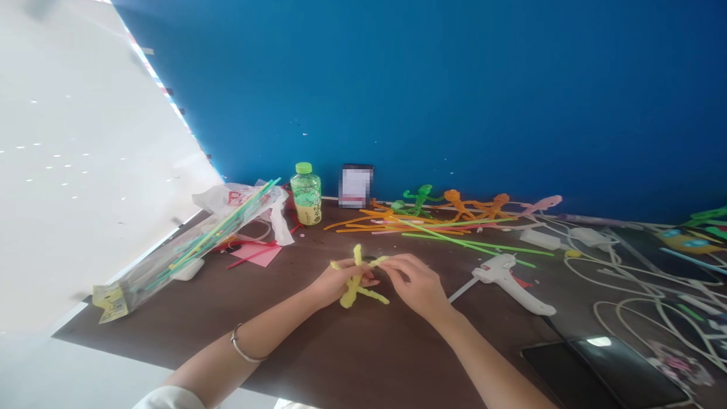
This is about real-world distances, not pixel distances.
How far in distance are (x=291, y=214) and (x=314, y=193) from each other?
145mm

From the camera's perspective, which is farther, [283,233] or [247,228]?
[247,228]

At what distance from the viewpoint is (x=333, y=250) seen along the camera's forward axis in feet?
1.362

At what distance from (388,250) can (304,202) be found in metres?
0.232

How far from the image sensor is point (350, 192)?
0.487m

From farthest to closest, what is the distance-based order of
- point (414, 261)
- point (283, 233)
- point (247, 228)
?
1. point (247, 228)
2. point (283, 233)
3. point (414, 261)

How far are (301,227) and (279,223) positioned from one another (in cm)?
9.8

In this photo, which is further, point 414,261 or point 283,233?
point 283,233

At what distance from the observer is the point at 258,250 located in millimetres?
373

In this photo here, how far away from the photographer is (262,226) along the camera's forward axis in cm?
43.2

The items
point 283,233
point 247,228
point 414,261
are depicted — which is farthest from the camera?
point 247,228

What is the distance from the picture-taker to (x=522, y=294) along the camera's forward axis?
386mm

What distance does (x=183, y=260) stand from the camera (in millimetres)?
299

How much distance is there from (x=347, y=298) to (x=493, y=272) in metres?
0.282

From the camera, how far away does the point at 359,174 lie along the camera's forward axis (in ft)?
1.550

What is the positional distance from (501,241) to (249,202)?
58.9 cm

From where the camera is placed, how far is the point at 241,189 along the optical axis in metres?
0.453

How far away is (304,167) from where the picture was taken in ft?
1.097

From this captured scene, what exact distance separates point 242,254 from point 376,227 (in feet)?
1.052

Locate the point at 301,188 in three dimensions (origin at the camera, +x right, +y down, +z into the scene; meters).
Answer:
(-0.122, -0.042, 0.352)

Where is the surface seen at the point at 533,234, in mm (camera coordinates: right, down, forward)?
(374, 91, 527)

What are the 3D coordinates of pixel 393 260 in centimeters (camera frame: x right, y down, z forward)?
(4.2, 11.1, 29.8)
